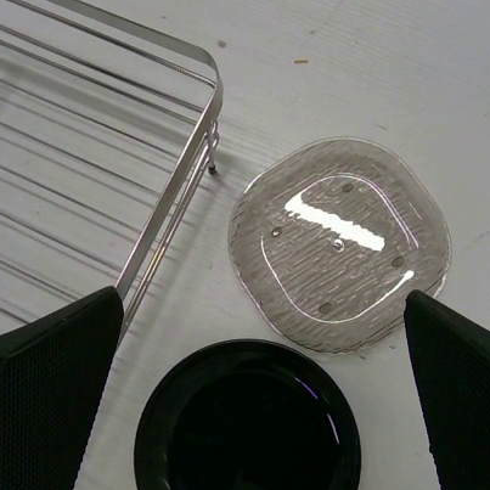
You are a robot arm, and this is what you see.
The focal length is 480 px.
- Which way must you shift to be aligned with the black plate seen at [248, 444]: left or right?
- left
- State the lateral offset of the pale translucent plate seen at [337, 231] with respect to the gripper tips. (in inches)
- 1.8 in right
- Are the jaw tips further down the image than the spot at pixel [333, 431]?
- no
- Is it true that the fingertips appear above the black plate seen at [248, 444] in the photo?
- yes
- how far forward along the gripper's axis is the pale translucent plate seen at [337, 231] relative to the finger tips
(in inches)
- roughly 5.9 in
